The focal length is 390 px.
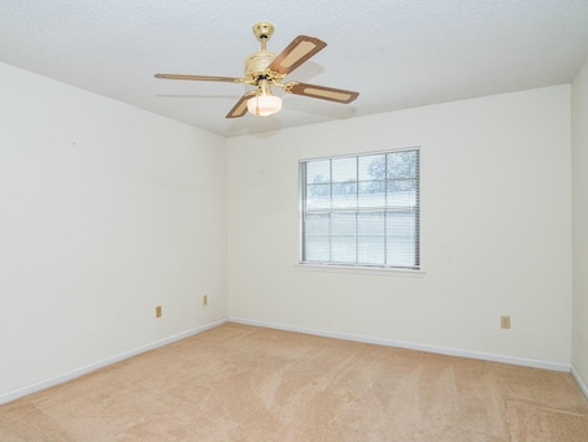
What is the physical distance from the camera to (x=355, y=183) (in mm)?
4430

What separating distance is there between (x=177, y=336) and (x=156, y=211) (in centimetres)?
142

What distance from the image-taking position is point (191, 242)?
4.45m

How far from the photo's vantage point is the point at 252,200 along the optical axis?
494 centimetres

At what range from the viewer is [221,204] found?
499cm

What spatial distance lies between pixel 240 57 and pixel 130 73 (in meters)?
0.91

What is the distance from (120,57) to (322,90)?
4.99ft

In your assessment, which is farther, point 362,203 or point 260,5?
point 362,203

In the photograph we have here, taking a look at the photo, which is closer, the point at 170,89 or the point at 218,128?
the point at 170,89

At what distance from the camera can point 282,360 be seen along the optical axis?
3.61 meters

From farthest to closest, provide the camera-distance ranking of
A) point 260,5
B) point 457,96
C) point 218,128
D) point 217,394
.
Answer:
point 218,128 → point 457,96 → point 217,394 → point 260,5

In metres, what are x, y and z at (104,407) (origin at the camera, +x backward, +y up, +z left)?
(-2.54, -1.31, 1.33)

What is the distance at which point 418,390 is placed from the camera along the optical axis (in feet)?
9.93

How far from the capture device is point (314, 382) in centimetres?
311

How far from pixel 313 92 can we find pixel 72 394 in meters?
2.75

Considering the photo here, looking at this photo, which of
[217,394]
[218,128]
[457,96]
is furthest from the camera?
[218,128]

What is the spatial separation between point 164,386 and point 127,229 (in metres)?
1.53

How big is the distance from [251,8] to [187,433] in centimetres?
248

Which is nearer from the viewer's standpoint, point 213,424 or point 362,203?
point 213,424

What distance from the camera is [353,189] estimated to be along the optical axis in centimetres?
444

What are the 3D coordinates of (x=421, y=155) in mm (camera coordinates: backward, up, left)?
(-4047, 655, -1257)

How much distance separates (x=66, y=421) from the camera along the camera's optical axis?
232cm

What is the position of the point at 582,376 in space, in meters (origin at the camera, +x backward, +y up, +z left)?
(-3.13, -1.18, -2.17)
